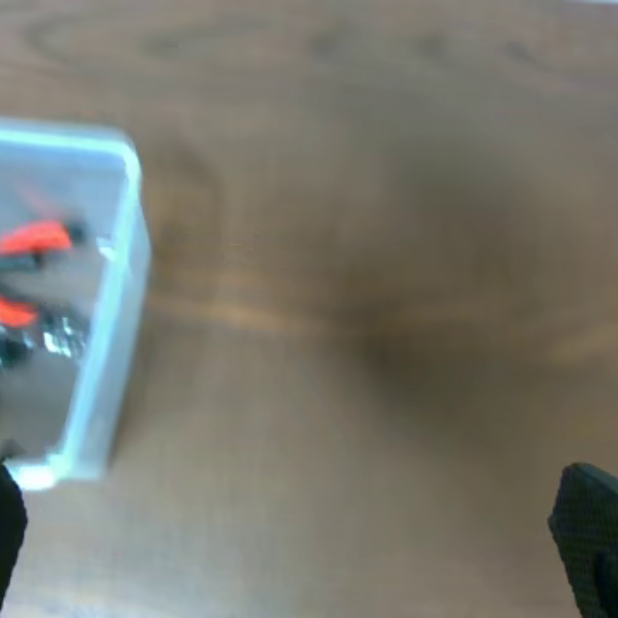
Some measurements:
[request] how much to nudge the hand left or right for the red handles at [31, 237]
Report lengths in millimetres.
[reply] 170 mm left
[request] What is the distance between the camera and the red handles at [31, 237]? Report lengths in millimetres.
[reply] 371 mm
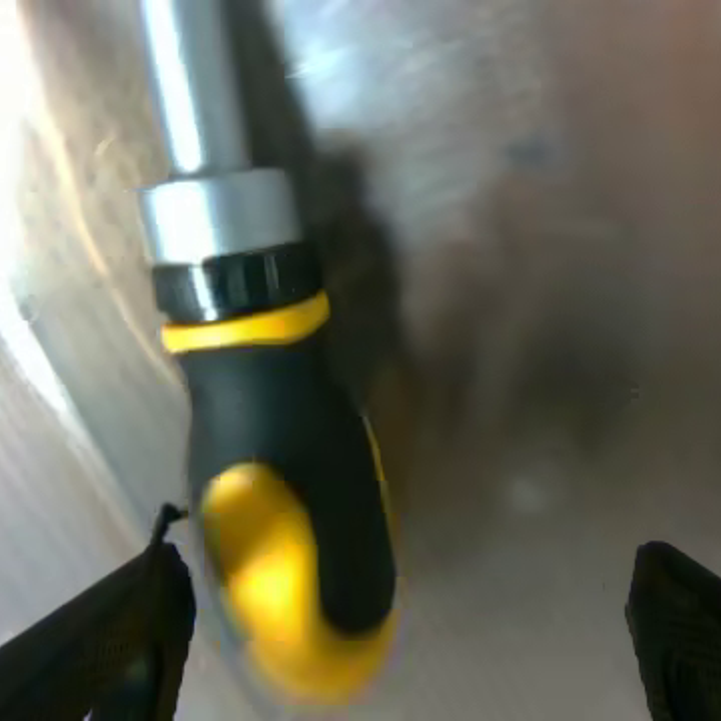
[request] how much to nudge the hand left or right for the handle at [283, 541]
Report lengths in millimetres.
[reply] 17 mm left
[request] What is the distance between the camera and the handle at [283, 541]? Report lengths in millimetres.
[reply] 93 mm
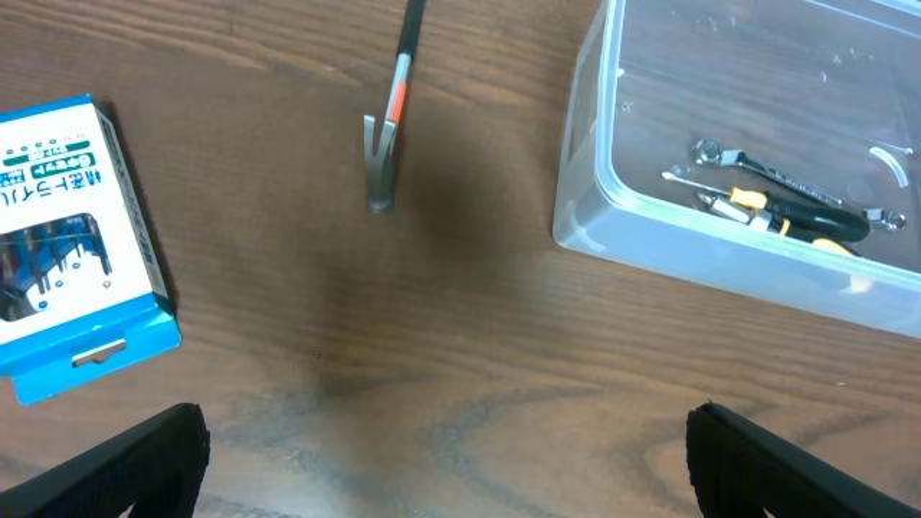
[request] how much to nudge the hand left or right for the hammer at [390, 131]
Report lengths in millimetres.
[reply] 39 mm left
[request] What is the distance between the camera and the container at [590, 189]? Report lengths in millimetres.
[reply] 228 mm
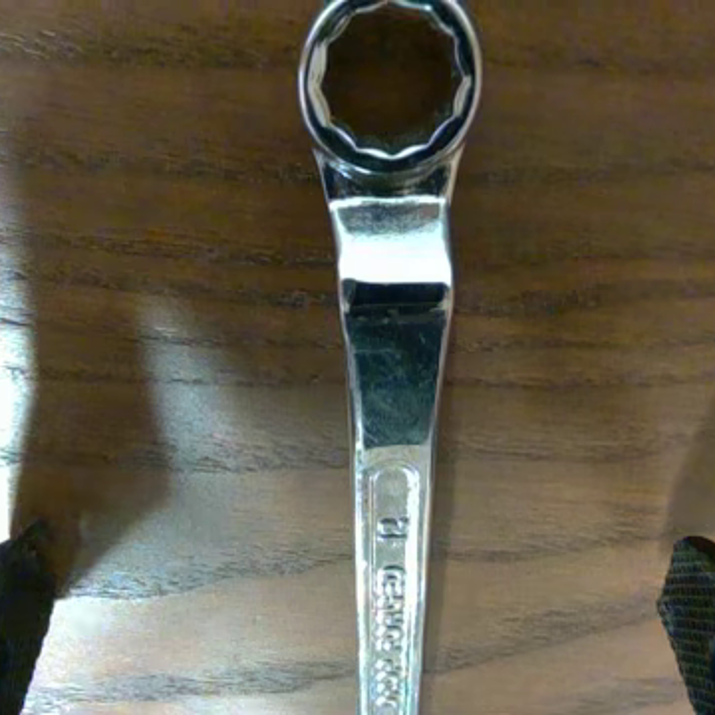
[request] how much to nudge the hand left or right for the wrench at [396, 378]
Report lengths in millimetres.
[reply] 6 mm right
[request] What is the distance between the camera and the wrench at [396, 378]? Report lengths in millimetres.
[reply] 81 mm
